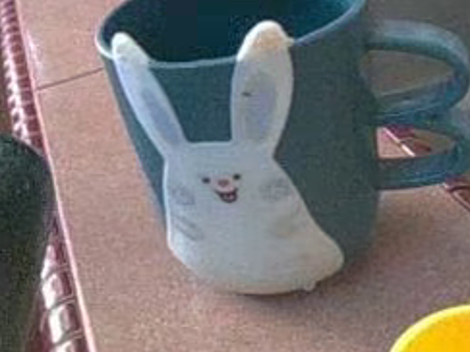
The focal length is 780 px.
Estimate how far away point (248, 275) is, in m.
0.24
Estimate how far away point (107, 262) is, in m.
0.30
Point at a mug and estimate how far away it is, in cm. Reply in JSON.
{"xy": [252, 115], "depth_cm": 20.6}
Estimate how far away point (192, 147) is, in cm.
21.5
